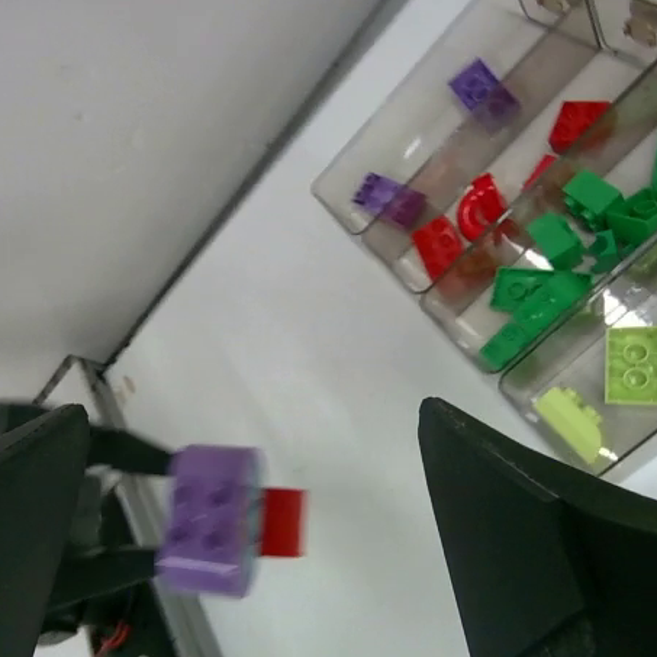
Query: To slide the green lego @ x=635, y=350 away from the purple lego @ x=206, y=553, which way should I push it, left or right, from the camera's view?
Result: Right
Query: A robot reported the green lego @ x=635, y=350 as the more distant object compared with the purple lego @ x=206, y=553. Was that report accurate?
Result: Yes
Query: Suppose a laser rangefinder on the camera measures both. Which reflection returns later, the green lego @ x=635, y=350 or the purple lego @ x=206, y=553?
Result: The green lego
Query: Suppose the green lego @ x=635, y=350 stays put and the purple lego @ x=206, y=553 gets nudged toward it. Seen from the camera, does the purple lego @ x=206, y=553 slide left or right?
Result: Right
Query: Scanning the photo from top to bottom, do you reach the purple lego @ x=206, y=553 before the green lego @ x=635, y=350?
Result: No
